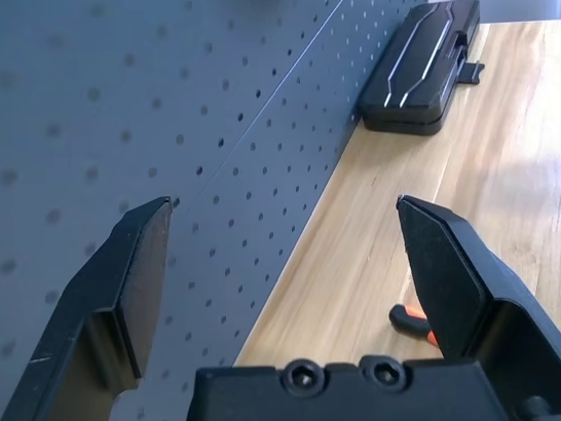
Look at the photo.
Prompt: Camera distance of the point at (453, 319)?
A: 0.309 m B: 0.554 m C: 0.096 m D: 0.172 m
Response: C

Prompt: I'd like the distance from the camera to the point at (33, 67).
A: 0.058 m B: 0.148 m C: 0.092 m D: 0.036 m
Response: B

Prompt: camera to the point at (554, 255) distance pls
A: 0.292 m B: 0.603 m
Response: A

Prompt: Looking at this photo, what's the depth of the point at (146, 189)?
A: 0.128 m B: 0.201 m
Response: B

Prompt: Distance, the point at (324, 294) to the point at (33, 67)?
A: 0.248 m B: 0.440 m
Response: A

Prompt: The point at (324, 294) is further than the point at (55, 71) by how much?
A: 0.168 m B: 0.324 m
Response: A

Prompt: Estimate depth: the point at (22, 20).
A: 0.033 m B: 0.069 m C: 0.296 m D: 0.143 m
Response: D

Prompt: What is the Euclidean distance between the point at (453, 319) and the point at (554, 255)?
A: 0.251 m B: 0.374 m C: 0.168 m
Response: A

